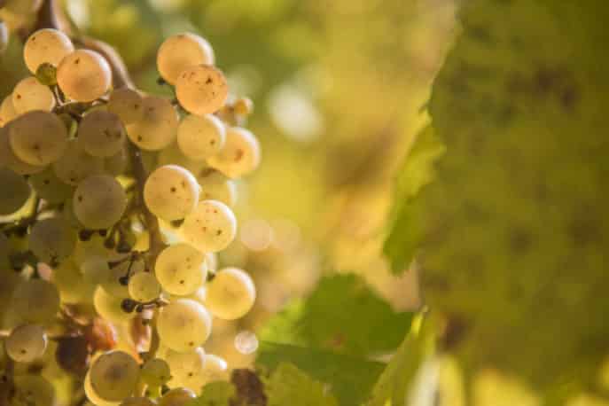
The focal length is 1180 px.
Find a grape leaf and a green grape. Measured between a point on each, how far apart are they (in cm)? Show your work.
Grape leaf: at (340, 320), depth: about 36.7 cm
Green grape: at (38, 137), depth: about 29.4 cm
Offset in the image plane: about 9.4 cm
Depth offset = 36.7 - 29.4 = 7.3 cm
Straight-line distance = sqrt(offset in the image plane^2 + depth offset^2) = sqrt(9.4^2 + 7.3^2) = 11.9 cm
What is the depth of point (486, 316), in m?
0.236
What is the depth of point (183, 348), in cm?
30.6
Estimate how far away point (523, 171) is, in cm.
24.0
